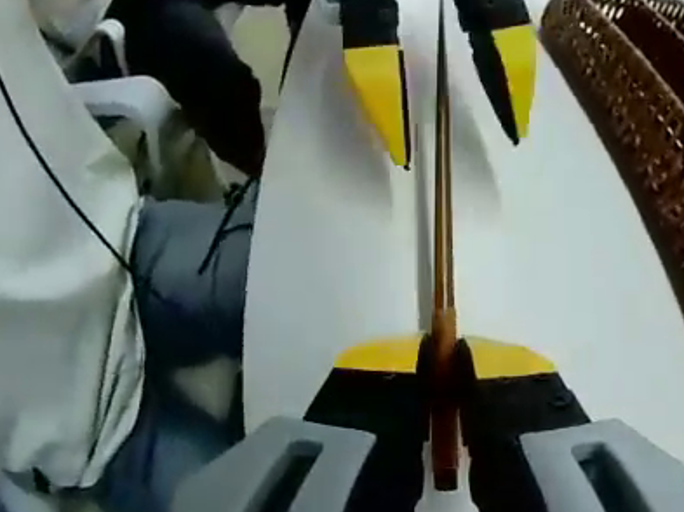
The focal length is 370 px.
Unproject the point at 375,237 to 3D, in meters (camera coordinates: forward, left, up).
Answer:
(0.153, -0.014, 0.008)

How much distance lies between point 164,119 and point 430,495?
498 mm

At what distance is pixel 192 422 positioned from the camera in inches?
13.59

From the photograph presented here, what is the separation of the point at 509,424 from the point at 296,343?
85mm

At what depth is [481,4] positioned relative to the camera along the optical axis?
0.376 feet

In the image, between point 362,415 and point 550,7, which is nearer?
point 362,415

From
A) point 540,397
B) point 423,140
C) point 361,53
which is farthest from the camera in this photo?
point 423,140

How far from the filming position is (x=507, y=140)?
17.2cm

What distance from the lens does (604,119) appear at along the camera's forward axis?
16.4 cm

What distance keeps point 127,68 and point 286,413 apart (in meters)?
0.78

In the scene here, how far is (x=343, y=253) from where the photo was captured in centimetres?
15.1

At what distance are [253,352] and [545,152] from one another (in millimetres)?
169

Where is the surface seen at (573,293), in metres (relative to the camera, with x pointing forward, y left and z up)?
(0.130, -0.092, -0.019)

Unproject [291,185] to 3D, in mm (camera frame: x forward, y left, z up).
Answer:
(170, 24, 32)

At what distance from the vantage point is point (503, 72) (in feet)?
0.41

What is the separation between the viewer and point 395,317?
0.448 ft

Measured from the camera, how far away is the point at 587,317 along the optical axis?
124 mm

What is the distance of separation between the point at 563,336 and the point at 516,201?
6.7cm

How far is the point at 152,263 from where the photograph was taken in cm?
36.5

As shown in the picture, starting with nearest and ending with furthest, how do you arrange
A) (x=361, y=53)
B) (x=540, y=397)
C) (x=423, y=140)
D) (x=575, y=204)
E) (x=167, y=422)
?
(x=540, y=397) < (x=361, y=53) < (x=575, y=204) < (x=423, y=140) < (x=167, y=422)

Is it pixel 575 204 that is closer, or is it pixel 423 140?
pixel 575 204

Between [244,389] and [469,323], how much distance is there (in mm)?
87

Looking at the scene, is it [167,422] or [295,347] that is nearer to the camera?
[295,347]
